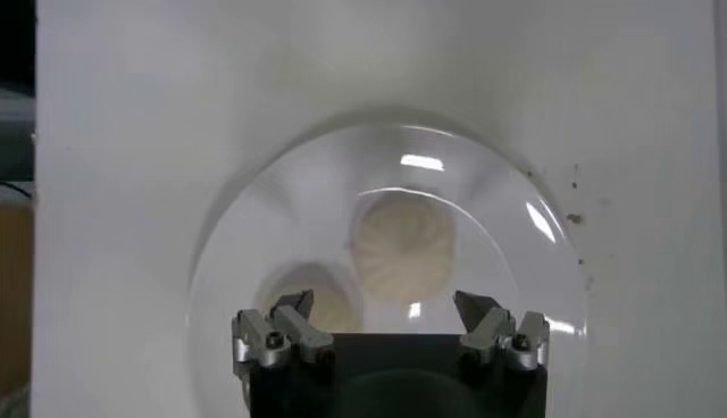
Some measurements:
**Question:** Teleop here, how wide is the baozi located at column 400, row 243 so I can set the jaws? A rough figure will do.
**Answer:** 86 mm.

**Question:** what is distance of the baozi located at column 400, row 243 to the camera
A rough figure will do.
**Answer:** 308 mm.

